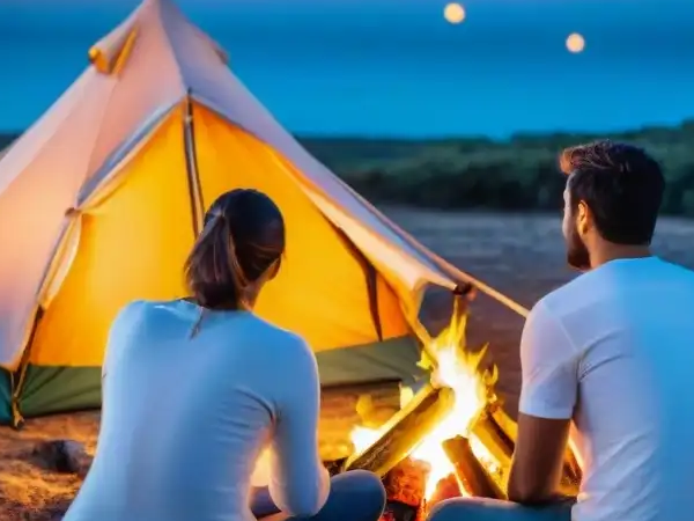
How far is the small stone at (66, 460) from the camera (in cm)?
566.8
